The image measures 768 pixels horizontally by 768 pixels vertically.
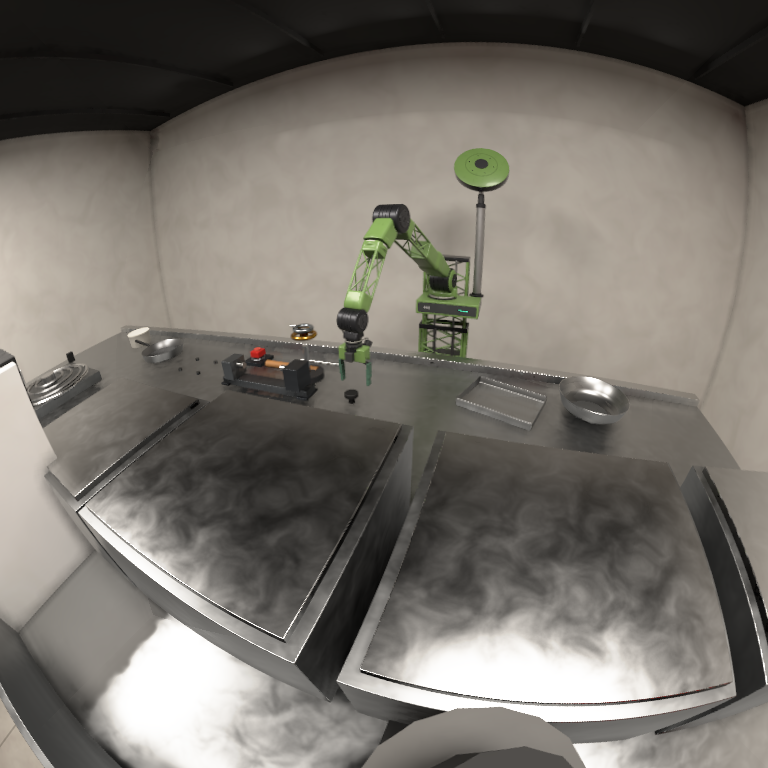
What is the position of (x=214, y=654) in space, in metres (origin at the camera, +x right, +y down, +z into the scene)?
(-0.343, 0.547, 0.477)

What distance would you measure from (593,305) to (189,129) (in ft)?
15.358

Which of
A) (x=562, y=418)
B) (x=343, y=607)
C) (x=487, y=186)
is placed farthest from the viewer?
(x=487, y=186)

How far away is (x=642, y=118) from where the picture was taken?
1.562m

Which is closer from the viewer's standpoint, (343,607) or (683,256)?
(343,607)

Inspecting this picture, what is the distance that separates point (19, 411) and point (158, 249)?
14.335ft

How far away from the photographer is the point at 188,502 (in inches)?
18.57

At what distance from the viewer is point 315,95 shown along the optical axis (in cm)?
230.8

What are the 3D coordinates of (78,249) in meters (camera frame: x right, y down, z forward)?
(-3.463, -1.525, 2.555)

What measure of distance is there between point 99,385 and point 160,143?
3593 millimetres

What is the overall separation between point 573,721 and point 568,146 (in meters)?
3.079

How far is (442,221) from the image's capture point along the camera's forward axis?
2.582 m

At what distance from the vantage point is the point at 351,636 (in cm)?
48.1

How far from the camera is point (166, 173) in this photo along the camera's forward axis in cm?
311.8

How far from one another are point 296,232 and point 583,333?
2.812m

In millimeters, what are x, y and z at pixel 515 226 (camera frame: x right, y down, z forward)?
(1056, -1264, 2405)

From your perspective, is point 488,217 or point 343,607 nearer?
point 343,607

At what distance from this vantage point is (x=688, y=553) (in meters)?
0.327

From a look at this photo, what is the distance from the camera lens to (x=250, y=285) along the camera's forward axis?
347.2cm

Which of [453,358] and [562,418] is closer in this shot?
[562,418]

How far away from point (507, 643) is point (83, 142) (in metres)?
5.016

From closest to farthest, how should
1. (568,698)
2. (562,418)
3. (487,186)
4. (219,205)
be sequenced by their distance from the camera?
(568,698) → (562,418) → (487,186) → (219,205)

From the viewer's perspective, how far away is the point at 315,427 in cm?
66.7
